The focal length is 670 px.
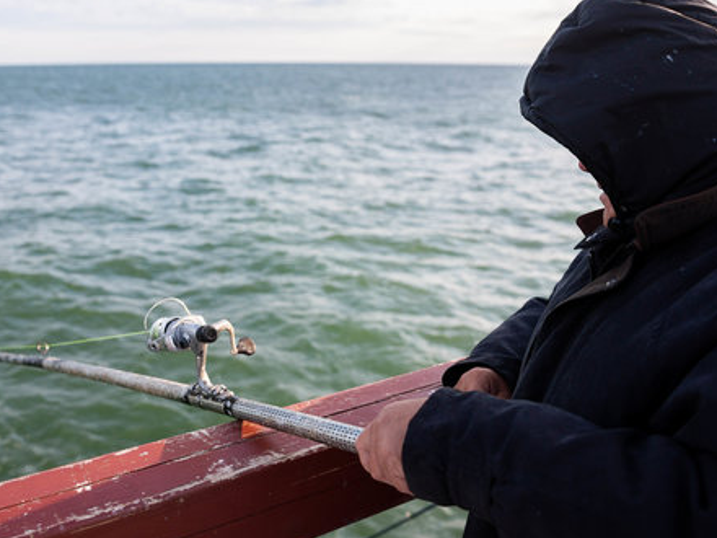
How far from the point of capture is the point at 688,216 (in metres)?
1.26

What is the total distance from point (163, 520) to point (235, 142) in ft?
93.4

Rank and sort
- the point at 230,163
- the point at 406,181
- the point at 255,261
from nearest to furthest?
the point at 255,261, the point at 406,181, the point at 230,163

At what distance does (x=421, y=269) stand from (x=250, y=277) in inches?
110

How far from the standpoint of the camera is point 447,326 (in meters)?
8.99

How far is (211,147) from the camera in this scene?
27480 mm

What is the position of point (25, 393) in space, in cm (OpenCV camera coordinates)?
(-364, 136, 707)

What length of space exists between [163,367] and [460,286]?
4.86 meters

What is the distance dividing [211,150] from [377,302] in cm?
1858

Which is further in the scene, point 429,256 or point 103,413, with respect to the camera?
point 429,256

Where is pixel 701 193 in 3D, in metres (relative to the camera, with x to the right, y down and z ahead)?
(0.60, -0.13, 1.24)

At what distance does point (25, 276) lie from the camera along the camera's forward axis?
10317mm

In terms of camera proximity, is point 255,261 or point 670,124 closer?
point 670,124

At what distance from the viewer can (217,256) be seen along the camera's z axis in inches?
461

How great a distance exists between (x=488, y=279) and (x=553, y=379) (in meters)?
9.56

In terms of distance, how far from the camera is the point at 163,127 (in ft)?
125

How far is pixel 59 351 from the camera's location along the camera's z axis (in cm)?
815

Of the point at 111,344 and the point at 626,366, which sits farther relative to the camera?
the point at 111,344

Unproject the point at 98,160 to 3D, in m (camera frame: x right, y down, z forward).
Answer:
(-9.48, -3.95, 23.76)

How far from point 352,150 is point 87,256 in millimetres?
15739

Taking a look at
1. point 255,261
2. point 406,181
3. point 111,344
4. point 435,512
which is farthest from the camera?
point 406,181

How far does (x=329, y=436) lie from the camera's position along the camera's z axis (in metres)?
1.61

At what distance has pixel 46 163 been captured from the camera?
74.9 feet
